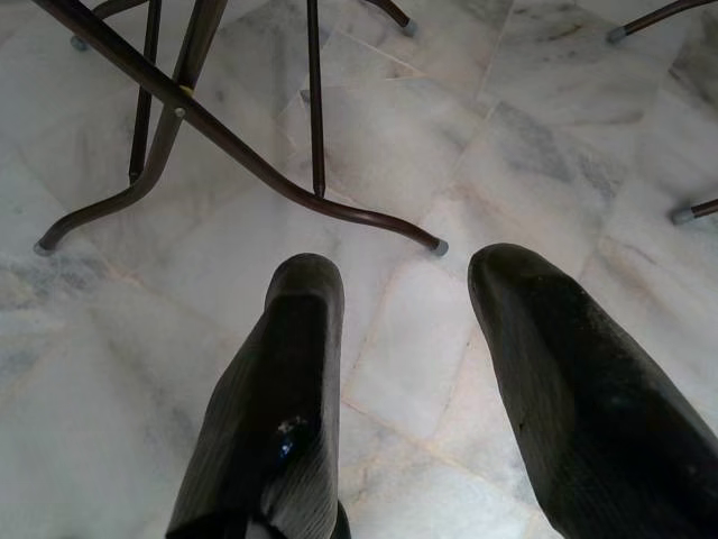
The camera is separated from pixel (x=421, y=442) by 65.7 cm.
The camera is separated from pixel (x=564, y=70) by 89.8 cm.
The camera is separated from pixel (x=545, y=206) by 79.9 cm.
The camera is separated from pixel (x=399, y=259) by 74.7 cm.
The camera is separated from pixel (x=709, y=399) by 70.7 cm.
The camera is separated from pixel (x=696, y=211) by 78.3 cm.
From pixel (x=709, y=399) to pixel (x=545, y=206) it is 39.3 cm.
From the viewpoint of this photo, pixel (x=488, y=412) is 67.6 cm away.
